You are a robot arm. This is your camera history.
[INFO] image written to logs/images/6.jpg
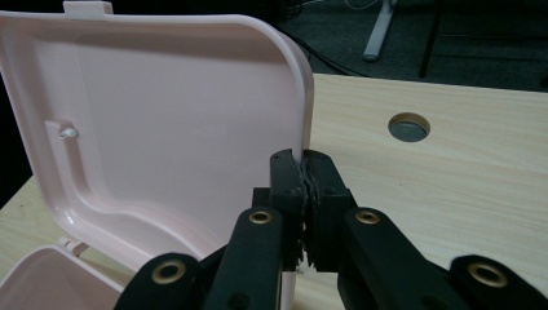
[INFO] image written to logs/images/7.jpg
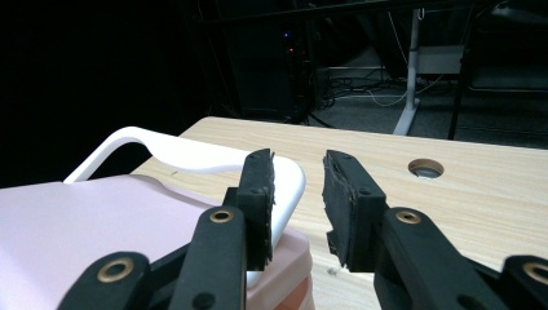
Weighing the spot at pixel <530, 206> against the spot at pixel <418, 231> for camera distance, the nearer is the spot at pixel <418, 231>.
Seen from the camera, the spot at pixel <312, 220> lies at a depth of 39.5 cm.
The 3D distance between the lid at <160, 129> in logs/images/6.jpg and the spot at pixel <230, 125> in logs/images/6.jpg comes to 5.7 cm.
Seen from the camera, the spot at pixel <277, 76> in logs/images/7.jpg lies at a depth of 158.9 cm.
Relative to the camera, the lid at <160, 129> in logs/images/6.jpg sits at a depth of 19.2 cm.
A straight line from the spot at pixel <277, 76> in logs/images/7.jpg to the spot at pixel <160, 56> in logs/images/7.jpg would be 69.0 cm long.
